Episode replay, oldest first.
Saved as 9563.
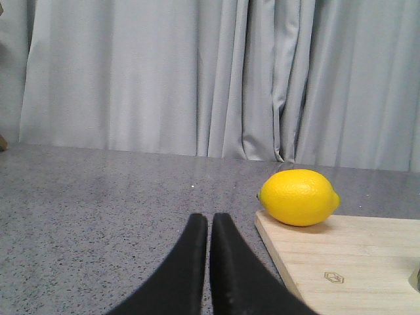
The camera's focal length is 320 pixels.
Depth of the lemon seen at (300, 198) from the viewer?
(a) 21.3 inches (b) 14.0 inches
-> (b)
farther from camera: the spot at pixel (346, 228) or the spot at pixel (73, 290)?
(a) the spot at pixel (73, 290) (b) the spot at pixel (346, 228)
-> (b)
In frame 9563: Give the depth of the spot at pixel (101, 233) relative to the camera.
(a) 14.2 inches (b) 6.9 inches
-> (a)
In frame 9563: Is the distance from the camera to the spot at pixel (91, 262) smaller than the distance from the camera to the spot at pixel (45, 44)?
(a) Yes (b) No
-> (a)
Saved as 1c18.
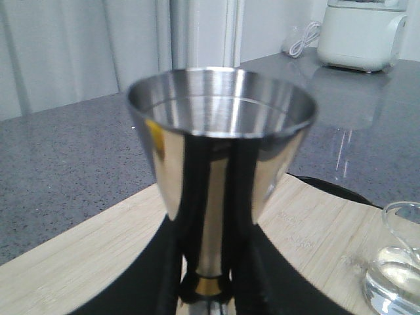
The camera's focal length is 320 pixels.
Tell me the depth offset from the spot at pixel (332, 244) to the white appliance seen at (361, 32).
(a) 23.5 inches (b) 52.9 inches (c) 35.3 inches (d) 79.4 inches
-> (a)
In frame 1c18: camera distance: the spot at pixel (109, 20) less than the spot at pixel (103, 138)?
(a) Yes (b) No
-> (b)
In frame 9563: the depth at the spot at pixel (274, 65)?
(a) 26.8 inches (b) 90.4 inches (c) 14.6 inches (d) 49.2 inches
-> (a)
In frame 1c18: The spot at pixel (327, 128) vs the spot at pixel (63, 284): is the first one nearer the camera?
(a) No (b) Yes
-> (a)
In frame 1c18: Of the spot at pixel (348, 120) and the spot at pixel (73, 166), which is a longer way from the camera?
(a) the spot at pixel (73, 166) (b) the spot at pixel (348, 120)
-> (b)
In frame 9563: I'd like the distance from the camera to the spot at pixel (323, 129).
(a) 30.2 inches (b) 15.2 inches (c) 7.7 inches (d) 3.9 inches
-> (a)
